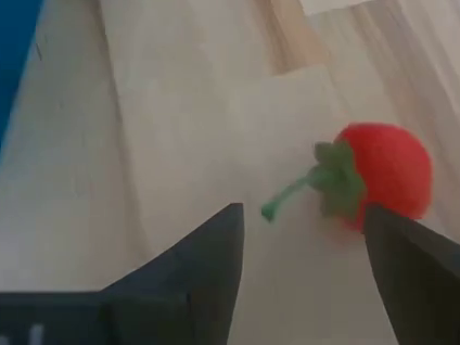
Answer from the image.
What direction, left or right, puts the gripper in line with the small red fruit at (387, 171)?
right
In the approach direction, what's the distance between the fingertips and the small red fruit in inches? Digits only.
0.4
